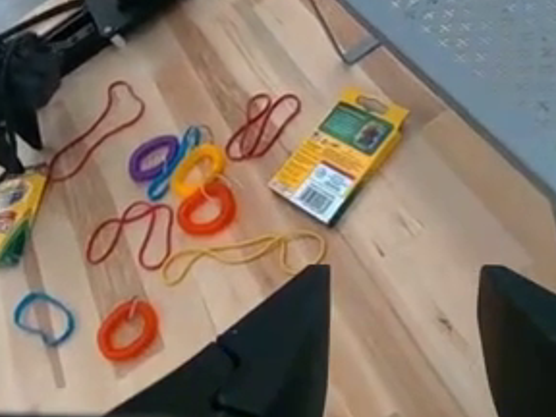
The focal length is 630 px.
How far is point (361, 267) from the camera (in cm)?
46.7
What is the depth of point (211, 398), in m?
0.06
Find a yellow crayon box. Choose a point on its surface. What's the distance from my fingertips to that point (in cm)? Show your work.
Where the fingertips would meet: at (407, 289), depth ~ 10.9 cm
Yellow crayon box: at (334, 161), depth ~ 51.4 cm
Ahead = object depth - fingertip depth = 51.4 - 10.9 = 40.5 cm
Right of the fingertips ~ -2.0 cm
Down from the fingertips ~ -3.6 cm
Distance = sqrt(ahead**2 + right**2 + down**2) = sqrt(40.5**2 + (-2.0)**2 + (-3.6)**2) = 40.7 cm
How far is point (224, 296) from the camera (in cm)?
49.6
